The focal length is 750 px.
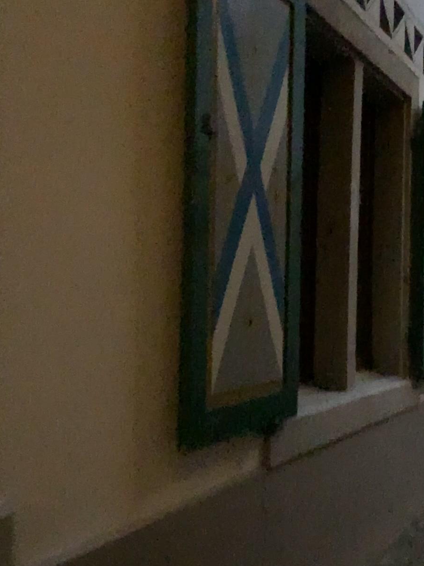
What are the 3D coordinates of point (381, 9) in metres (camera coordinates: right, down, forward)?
(0.83, -1.33, 3.69)

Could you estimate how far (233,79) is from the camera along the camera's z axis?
2293mm

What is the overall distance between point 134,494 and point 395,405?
214 cm

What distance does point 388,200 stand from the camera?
4.22m

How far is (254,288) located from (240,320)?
12cm

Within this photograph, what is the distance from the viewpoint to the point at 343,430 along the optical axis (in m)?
3.18

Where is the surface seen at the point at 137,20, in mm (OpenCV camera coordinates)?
(-188, -672, 1970)

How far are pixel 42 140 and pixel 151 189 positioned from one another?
1.36 feet

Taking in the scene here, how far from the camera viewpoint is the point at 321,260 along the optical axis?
3.47 m

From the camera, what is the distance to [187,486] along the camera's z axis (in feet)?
7.15

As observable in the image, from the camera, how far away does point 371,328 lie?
4.17 m

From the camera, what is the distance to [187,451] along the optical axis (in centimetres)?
218

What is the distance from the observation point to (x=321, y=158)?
3.49 m

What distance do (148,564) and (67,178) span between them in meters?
1.02

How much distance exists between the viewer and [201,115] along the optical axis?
6.88 feet

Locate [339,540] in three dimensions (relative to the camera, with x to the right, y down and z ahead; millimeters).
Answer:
(543, 1096, 3147)

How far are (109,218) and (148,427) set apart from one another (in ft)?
1.87
